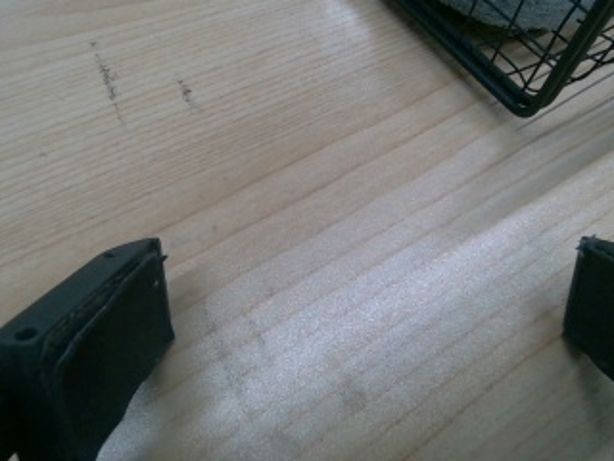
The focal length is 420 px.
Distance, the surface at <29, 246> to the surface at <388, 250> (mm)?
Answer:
94mm
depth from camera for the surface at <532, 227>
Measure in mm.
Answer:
107mm
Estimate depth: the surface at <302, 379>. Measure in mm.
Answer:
93mm
